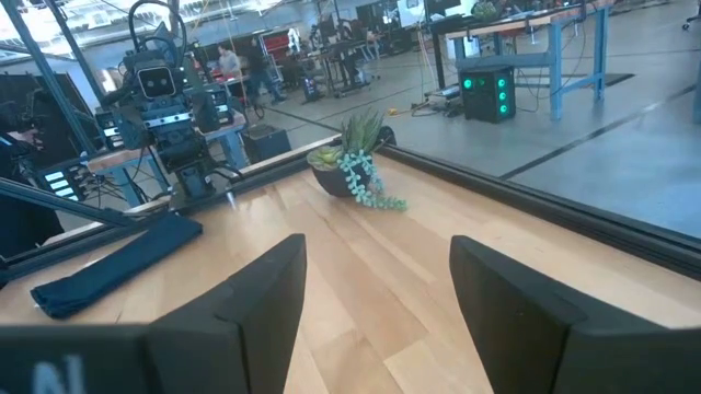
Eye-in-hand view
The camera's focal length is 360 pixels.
- depth of the point at <585, 18>: 299 centimeters.
- the point at <662, 113> z-depth: 260 centimeters.
- depth reading for the point at <369, 327>: 31 centimeters.
- the point at <521, 35> z-depth: 320 centimeters.
